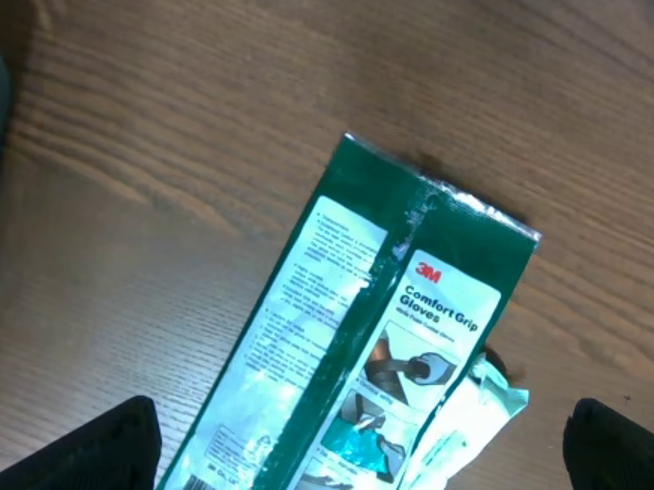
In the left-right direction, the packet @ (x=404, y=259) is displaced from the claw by 2.8 cm right.
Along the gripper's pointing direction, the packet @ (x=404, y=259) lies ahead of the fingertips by 19.6 cm.
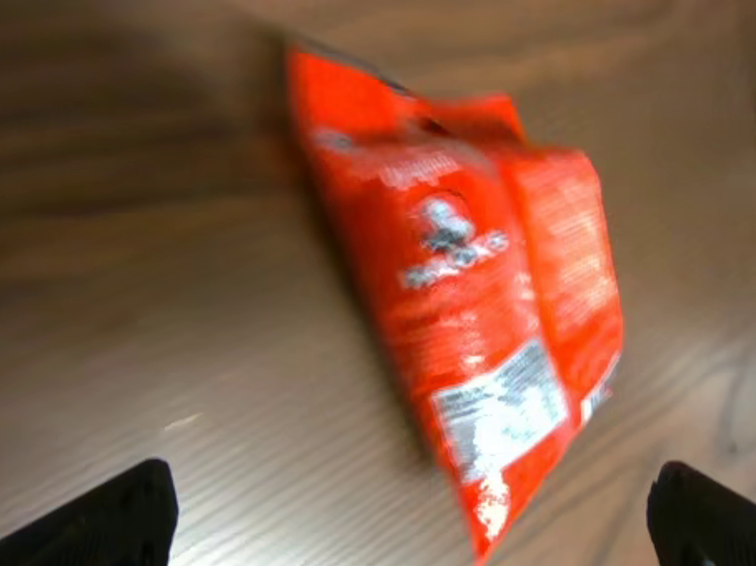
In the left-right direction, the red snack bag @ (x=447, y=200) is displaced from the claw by 1.2 cm right.
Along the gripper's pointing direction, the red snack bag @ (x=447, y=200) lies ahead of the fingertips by 8.7 cm.
